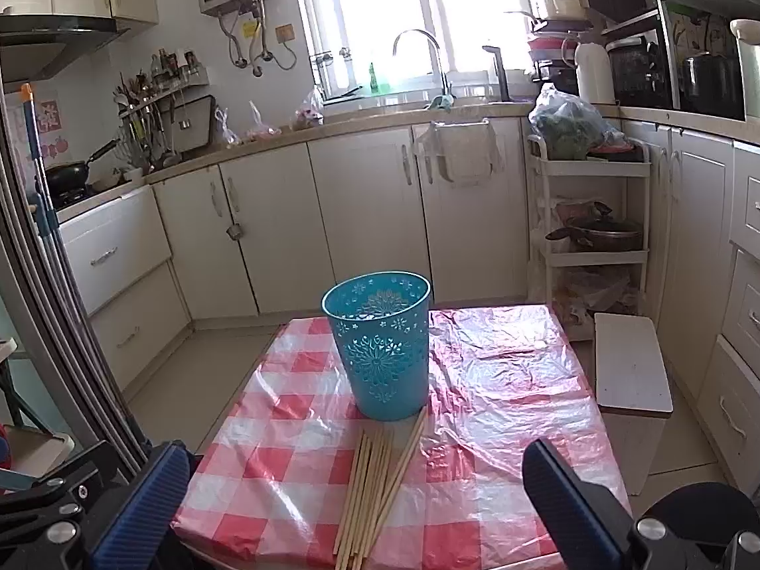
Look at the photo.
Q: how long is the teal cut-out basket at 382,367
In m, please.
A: approximately 0.192 metres
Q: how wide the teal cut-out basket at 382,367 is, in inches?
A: approximately 4.2 inches
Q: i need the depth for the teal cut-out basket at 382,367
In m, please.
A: approximately 0.465 metres
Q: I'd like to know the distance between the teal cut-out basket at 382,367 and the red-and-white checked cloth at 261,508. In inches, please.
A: approximately 8.3 inches
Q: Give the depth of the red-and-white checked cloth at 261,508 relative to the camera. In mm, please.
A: approximately 411 millimetres
